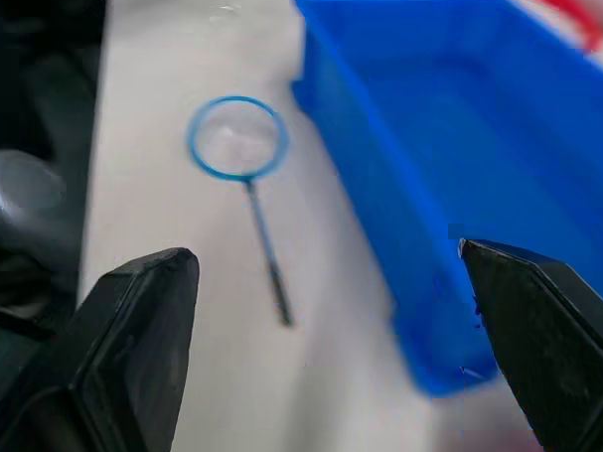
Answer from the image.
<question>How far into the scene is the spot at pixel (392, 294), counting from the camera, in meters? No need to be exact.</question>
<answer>0.24 meters, roughly.</answer>
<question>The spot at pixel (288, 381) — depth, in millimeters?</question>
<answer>Depth: 206 millimeters.</answer>
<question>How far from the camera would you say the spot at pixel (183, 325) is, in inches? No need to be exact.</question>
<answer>Roughly 3 inches.</answer>
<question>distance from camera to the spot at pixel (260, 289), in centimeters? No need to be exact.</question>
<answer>Its depth is about 24 centimeters.</answer>
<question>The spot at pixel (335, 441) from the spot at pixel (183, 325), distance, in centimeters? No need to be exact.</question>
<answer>About 14 centimeters apart.</answer>
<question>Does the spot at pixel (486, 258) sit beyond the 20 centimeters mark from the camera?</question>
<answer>No.</answer>
